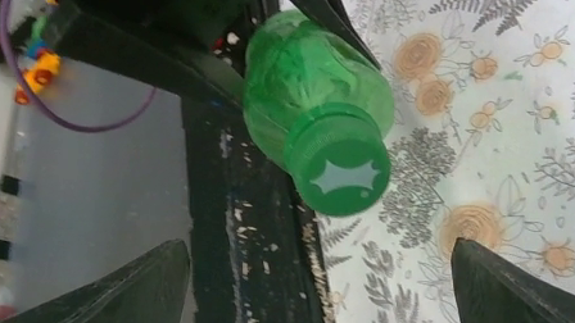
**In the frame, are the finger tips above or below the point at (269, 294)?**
In the frame, the finger tips are above the point at (269, 294).

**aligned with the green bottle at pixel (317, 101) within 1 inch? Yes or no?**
yes

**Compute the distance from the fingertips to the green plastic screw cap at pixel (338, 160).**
The green plastic screw cap at pixel (338, 160) is located 1.1 inches from the end effector's fingertips.

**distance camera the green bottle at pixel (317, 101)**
Along the camera's viewing axis, the green bottle at pixel (317, 101) is 6.8 inches out.

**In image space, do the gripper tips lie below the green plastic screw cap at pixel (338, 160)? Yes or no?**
Yes.

